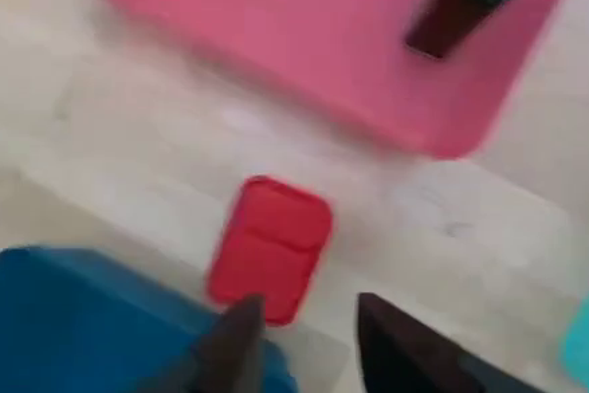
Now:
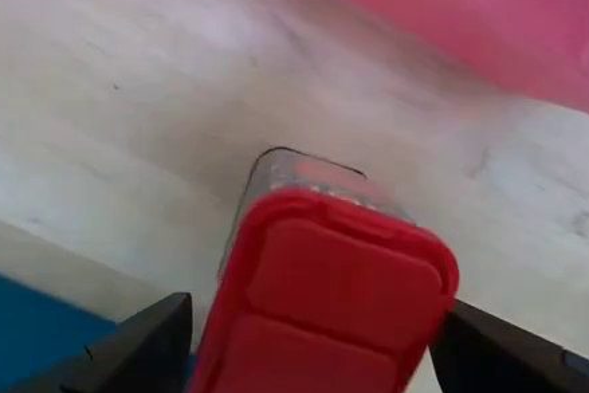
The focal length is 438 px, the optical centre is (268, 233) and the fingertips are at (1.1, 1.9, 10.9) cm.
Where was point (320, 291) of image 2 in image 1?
[270, 219]
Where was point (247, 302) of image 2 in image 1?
[240, 222]
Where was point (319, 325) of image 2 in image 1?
[270, 236]
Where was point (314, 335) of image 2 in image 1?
[268, 241]
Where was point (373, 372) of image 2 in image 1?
[295, 262]
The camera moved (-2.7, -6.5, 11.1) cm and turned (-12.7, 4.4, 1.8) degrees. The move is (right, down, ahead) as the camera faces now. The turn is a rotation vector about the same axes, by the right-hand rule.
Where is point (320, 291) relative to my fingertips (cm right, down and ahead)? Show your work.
Match in image 1: (270, 219)
Lens distortion: small
Without the rotation = (270, 219) rotated by (12.7, -4.4, -1.8) degrees = (234, 120)
Parallax in y = 120 − 291 = -171 px
Pixels from centre = 120 − 233 = -113 px
Depth = (focal length × move down − pixels from centre × move ahead) / parallax = (438 × (-6.5) − (-113) × 11.1) / (-171) = (-2847 − (-1254.3)) / (-171) = -1592.7 / (-171) = 9.3 cm
Right of the camera = (x − centre x) × depth / focal length = (320 − 268) × 9.3 / 438 = 1.1 cm
Down from the camera = (y − centre y) × depth / focal length = (291 − 233) × 9.3 / 438 = 1.2 cm
Offset = (right, down, depth) − fingertips = (1.1, 1.2, 9.3) − (1.1, 1.9, 10.9) = (0.0, -0.7, -1.6) cm
Is that point where the fingertips would close? maybe
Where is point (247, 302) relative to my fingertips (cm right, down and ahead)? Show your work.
Match in image 1: (240, 222)
Lens distortion: small
Without the rotation = (240, 222) rotated by (12.7, -4.4, -1.8) degrees = (203, 124)
Parallax in y = 124 − 302 = -178 px
Pixels from centre = 124 − 233 = -109 px
Depth = (focal length × move down − pixels from centre × move ahead) / parallax = (438 × (-6.5) − (-109) × 11.1) / (-178) = (-2847 − (-1209.9)) / (-178) = -1637.1 / (-178) = 9.2 cm
Right of the camera = (x − centre x) × depth / focal length = (247 − 268) × 9.2 / 438 = -0.4 cm
Down from the camera = (y − centre y) × depth / focal length = (302 − 233) × 9.2 / 438 = 1.4 cm
Offset = (right, down, depth) − fingertips = (-0.4, 1.4, 9.2) − (1.1, 1.9, 10.9) = (-1.5, -0.5, -1.7) cm
Is that point where the fingertips would close? yes
